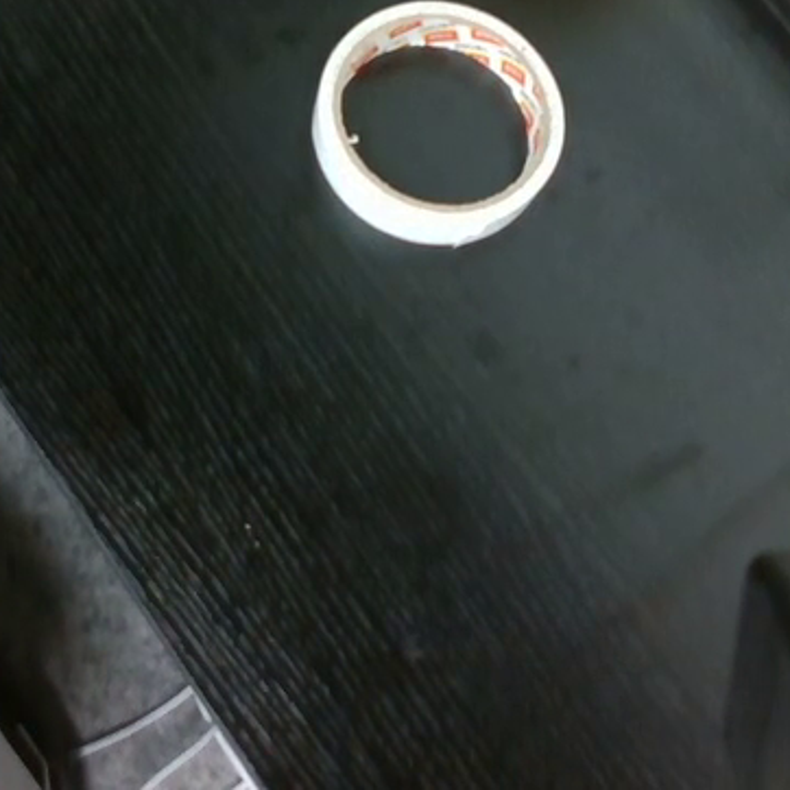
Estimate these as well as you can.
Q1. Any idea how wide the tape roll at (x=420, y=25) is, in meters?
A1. Around 0.094 m across.

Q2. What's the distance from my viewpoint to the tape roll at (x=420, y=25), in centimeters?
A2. 51.6 cm from the camera.

